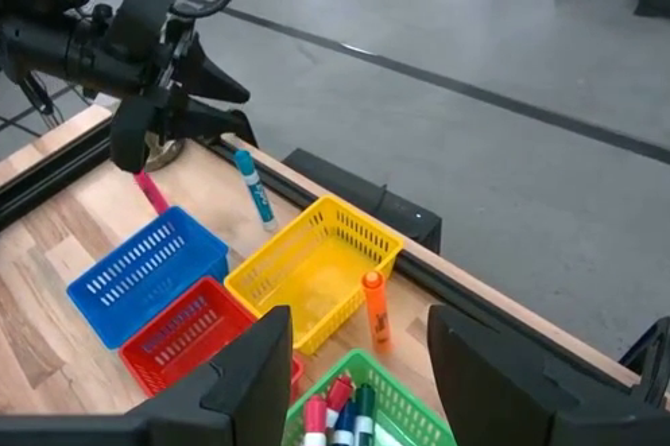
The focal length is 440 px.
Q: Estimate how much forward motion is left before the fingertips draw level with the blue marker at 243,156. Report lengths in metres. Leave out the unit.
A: 0.371
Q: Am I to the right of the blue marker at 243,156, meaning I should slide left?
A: yes
